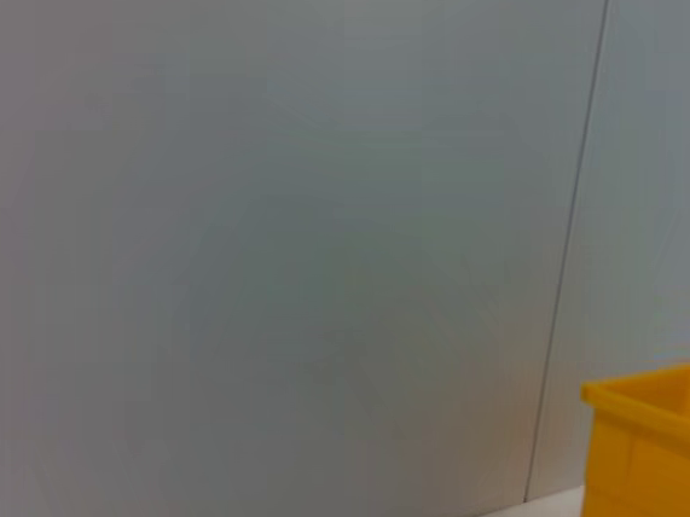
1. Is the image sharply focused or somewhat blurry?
Somewhat blurry
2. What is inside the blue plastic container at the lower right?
The container at the lower right is yellow rather than blue, and no contents are visible in it.
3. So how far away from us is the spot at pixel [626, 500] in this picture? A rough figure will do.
17 inches
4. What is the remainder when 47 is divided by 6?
The remainder when 47 is divided by 6 is 5.
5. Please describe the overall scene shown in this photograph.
The photograph is mostly filled by a plain grey, panel-like surface with a thin, dark, slanted seam towards the right. Part of a yellow container with a rim is visible in the lower right corner, cut off by the edge of the frame. A small strip of a pale surface can be seen along the bottom beside it.
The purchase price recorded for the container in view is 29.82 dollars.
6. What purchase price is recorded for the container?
29.82 dollars
